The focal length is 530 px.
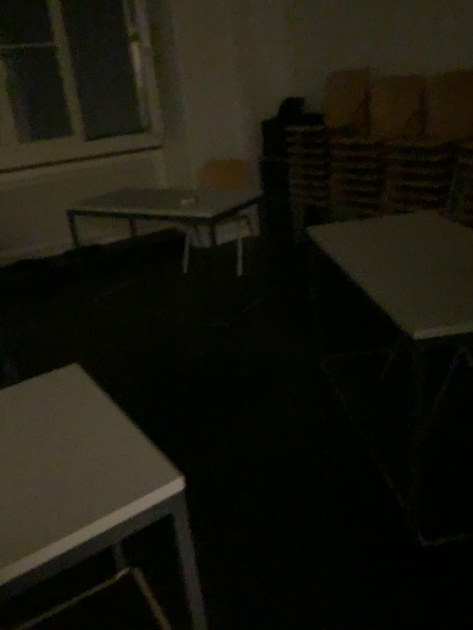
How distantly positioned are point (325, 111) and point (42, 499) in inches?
168

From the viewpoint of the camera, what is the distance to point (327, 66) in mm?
4512

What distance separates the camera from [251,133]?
16.1 feet

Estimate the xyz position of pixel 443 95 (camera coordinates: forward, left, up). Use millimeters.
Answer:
(3566, -1396, 1425)

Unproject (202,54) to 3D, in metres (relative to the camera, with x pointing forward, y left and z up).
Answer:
(4.43, 0.28, 2.12)

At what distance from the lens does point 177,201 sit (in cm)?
347

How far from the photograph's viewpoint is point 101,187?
4707mm

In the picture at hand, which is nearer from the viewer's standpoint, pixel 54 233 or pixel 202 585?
pixel 202 585

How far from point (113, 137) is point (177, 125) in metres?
0.58

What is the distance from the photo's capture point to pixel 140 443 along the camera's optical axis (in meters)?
1.08

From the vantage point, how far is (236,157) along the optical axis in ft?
15.8

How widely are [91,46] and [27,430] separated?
4189 mm

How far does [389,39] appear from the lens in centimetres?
391

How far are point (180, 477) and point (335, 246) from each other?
4.55 ft

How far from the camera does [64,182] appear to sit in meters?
4.56

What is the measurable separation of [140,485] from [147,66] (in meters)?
4.39

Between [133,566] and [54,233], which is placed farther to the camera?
[54,233]

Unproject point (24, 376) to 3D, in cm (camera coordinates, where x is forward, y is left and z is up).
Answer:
(300, 119, -39)

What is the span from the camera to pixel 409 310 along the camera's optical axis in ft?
5.07

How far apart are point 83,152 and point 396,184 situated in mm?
2669
